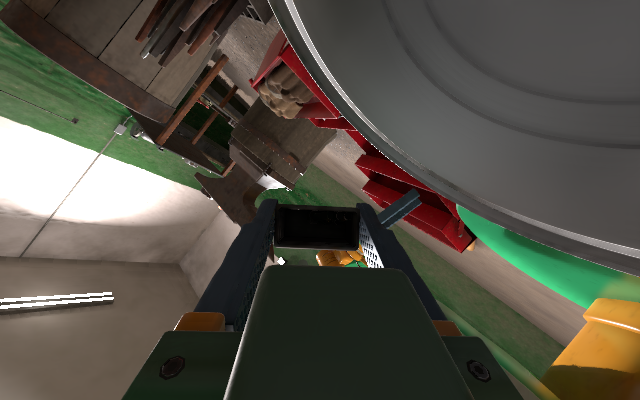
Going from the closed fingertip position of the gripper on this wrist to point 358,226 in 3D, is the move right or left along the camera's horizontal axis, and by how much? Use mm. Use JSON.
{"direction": "right", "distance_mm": 27}

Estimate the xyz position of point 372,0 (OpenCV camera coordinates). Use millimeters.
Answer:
(41, -157, 184)

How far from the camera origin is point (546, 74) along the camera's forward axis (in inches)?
8.04

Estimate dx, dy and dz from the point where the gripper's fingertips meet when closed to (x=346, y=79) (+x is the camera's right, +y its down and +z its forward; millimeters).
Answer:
(26, -117, 43)

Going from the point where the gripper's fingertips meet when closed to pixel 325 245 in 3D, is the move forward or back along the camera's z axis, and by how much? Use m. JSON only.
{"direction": "back", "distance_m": 0.020}

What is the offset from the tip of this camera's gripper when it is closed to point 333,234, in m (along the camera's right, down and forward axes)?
(0.013, 0.020, 0.019)

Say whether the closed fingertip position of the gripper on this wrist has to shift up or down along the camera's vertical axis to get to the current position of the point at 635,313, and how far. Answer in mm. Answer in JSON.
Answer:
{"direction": "down", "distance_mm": 121}

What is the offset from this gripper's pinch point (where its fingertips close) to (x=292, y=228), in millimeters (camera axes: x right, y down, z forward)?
(-20, 15, 18)

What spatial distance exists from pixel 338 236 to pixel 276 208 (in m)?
0.063

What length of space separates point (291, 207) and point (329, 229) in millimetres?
51

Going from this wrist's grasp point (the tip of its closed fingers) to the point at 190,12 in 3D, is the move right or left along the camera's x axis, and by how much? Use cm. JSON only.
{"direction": "left", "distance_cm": 24.3}

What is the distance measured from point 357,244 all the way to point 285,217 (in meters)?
0.065

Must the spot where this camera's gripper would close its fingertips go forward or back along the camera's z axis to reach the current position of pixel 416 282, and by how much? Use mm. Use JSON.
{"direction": "back", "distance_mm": 76}

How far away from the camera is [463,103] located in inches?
8.91

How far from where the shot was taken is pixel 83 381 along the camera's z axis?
86.26 inches

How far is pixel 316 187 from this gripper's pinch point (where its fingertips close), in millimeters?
3676

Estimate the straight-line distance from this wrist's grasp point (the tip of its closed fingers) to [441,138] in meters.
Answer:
0.153

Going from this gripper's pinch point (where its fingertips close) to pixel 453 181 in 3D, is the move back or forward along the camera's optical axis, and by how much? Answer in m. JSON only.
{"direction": "forward", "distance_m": 0.055}

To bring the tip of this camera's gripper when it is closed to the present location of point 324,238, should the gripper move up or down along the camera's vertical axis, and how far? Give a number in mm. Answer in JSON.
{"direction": "down", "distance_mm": 22}

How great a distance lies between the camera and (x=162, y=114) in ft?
2.799
